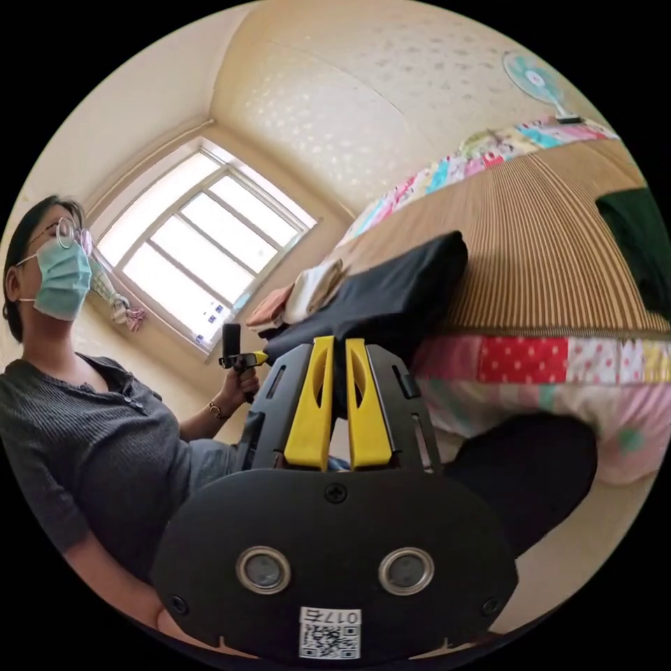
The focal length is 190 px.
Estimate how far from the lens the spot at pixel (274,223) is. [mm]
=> ~1884 mm
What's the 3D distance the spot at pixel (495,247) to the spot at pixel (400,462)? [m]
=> ~0.387 m
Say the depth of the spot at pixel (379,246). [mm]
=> ~738 mm
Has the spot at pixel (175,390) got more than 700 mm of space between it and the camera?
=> Yes
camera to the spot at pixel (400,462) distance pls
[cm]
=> ~5.5 cm
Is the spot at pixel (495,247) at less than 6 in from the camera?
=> No
